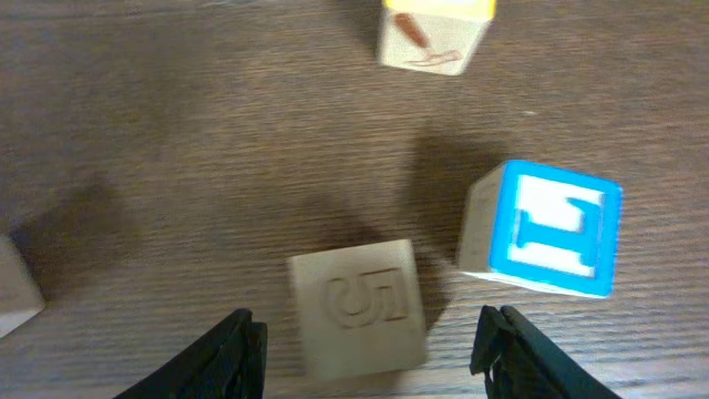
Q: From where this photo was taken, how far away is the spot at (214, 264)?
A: 0.121 meters
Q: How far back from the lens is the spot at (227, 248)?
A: 0.122 meters
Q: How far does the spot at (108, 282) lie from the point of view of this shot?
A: 0.120 meters
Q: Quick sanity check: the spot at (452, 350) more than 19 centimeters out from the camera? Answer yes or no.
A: no
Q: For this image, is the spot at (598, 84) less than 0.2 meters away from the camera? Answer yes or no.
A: yes
